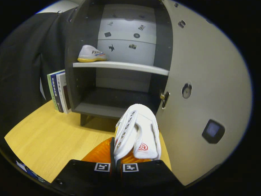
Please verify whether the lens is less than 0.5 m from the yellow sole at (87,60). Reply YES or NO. YES
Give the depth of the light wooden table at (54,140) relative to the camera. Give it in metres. 0.249 m
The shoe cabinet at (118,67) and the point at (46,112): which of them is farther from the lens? the point at (46,112)
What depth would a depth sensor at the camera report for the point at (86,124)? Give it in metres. 0.382 m
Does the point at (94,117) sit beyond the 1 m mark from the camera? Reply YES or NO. NO
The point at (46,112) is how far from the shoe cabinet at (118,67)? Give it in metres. 0.547 m
